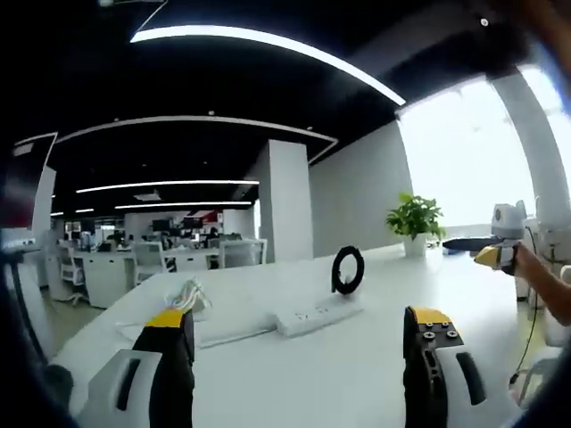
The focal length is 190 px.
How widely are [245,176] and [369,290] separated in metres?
4.985

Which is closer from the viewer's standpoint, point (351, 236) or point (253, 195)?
point (351, 236)

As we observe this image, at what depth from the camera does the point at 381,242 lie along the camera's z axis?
2.681 metres

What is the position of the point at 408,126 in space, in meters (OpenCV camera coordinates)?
(1.664, -1.442, 2.106)

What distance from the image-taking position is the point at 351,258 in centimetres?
109.8

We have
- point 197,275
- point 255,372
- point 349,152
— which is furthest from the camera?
point 349,152

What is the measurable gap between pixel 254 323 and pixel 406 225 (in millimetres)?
903

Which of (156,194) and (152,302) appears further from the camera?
(156,194)

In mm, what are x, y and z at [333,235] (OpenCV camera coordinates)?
(771, 216, 3669)

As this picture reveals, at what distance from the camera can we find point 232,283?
67.4 cm

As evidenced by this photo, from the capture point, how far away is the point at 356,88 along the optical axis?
2.022 meters

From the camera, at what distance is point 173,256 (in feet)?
6.520

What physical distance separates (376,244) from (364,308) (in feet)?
8.719

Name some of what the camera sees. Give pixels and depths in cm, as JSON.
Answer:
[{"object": "white power strip", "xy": [320, 314], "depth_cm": 32.2}, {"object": "potted plant", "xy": [417, 218], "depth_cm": 85.7}, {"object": "white desk", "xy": [339, 374], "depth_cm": 17.3}]

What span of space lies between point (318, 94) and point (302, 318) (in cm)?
280.0

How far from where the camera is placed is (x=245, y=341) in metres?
0.268

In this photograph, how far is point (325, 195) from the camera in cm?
384.5

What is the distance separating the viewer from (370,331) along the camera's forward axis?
0.268 m
